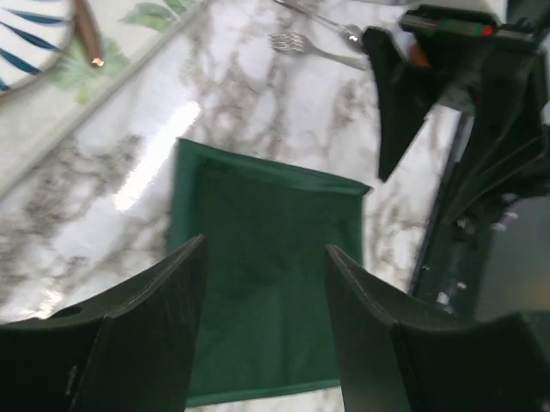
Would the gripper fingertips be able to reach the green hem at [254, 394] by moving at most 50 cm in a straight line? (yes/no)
Yes
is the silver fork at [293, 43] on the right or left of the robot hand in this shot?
Right
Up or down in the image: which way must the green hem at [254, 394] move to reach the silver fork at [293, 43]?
Up
